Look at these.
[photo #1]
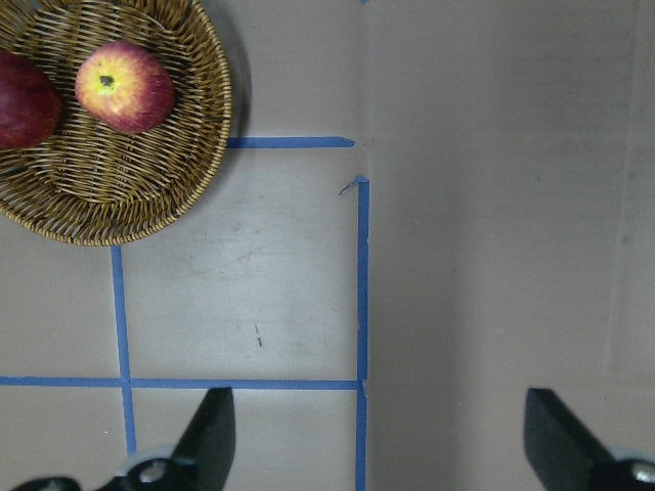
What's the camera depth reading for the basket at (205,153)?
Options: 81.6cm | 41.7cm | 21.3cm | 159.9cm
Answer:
41.7cm
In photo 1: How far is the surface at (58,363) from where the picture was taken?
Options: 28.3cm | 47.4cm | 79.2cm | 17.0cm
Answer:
47.4cm
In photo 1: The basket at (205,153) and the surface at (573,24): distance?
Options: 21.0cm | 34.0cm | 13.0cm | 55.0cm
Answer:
34.0cm
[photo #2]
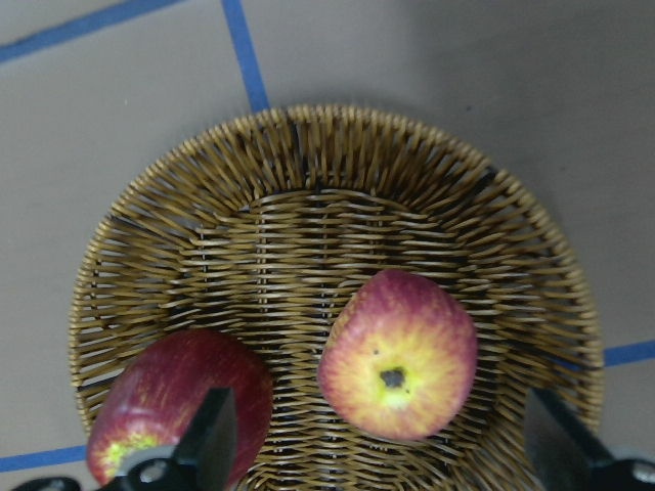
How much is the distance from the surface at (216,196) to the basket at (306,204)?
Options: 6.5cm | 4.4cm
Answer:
4.4cm
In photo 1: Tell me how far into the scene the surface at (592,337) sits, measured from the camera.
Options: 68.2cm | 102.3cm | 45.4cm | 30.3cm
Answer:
45.4cm
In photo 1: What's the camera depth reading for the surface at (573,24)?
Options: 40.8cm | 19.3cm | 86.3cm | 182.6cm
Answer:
40.8cm
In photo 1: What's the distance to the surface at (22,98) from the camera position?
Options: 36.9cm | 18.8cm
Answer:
36.9cm
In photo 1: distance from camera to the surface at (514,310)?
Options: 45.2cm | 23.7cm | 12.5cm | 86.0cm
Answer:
45.2cm
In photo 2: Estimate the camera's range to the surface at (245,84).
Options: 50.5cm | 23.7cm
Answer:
23.7cm
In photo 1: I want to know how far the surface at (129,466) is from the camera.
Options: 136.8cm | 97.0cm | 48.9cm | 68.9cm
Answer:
48.9cm
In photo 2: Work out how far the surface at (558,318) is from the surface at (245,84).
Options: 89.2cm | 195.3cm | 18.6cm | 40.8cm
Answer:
18.6cm
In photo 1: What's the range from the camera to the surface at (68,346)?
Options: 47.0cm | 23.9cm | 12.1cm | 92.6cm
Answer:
47.0cm
